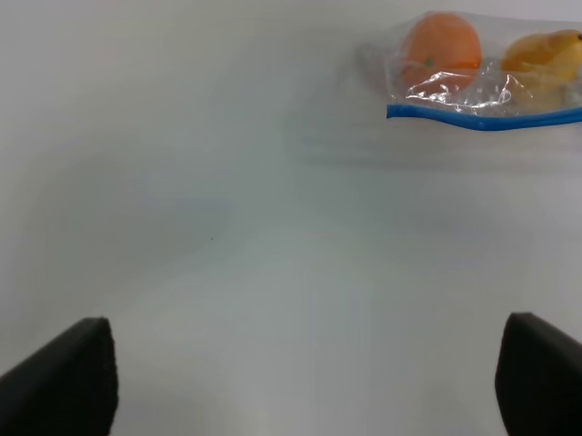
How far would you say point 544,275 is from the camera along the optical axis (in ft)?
1.504

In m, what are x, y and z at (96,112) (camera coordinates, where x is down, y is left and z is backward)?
(-0.095, 0.174, -0.485)

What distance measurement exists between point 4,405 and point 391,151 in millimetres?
445

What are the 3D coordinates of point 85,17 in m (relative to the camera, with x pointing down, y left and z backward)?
(-0.196, 0.203, -0.536)

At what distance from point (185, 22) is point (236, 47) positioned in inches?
2.30

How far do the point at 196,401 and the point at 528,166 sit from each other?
0.357m

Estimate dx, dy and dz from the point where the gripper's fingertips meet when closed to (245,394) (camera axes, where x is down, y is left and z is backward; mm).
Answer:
(91, 39, -262)

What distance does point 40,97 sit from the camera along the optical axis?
486 mm

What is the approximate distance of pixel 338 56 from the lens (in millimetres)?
554

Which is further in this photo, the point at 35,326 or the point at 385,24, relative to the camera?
the point at 385,24

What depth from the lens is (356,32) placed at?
577mm

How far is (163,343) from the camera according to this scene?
400 millimetres

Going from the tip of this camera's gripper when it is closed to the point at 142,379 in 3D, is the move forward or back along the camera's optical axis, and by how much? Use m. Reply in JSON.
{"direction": "forward", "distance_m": 0.260}

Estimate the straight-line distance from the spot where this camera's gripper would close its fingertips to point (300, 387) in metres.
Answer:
0.283

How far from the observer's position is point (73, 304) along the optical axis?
0.408 meters

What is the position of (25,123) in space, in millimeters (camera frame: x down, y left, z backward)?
(-83, 230, -472)

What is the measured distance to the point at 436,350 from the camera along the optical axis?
41.9cm

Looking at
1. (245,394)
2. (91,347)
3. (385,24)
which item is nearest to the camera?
(91,347)

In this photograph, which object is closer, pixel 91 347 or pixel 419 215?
pixel 91 347

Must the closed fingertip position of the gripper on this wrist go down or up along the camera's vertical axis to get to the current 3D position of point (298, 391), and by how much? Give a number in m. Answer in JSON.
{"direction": "down", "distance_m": 0.090}

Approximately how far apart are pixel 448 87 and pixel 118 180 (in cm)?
29.9

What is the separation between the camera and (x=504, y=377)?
122 millimetres

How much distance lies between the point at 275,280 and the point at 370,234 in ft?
0.295

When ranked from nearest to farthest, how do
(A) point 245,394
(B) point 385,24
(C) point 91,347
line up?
(C) point 91,347
(A) point 245,394
(B) point 385,24

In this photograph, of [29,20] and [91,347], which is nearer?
[91,347]

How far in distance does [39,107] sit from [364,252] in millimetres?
305

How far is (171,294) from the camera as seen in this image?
42.1 cm
